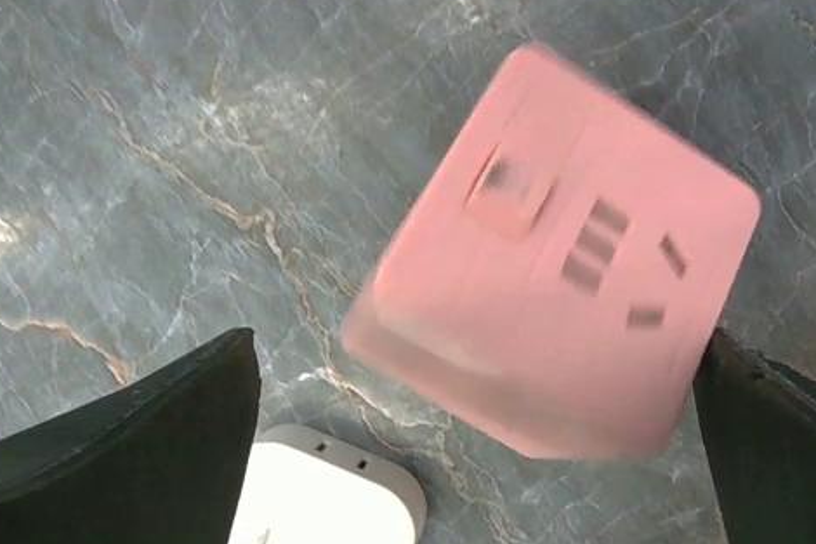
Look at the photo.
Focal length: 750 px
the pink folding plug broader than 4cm Yes.
